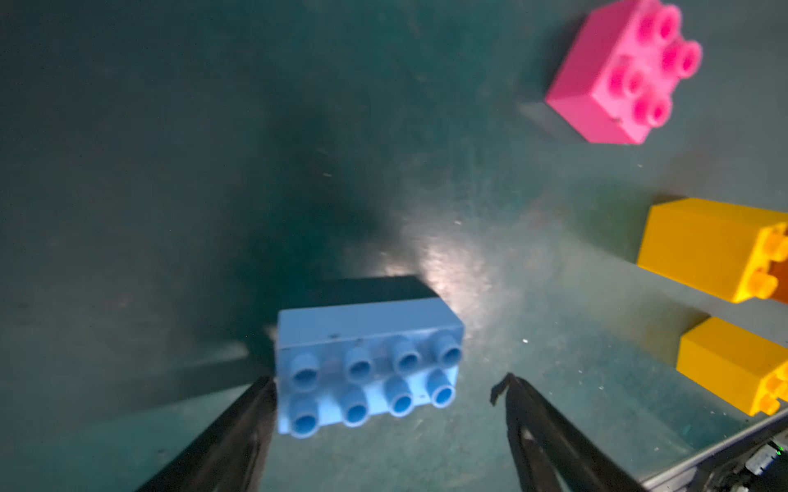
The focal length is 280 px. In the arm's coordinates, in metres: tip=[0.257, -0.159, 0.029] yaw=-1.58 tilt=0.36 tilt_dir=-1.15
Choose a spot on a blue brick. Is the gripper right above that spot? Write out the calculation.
Blue brick: pixel (366, 366)
Going straight down, the gripper lands at: (391, 395)
Error right in the image ≈ -0.009 m
Error up in the image ≈ 0.016 m
Image right, in the arm's axes = (cos(yaw), sin(yaw)) = (cos(-1.58), sin(-1.58)) = (-0.009, -1.000)
Image up, in the arm's axes = (-sin(yaw), cos(yaw)) = (1.000, -0.009)
Move = error right × image right + error up × image up = -0.009 × (-0.009, -1.000) + 0.016 × (1.000, -0.009) = (0.016, 0.009) m
Goal = tip + move = (0.257, -0.159) + (0.016, 0.009) = (0.273, -0.150) m
Distance to move = √(0.016² + 0.009²) = 0.018 m
Lined up (within 0.02 m)? 0.018 < 0.02, so yes
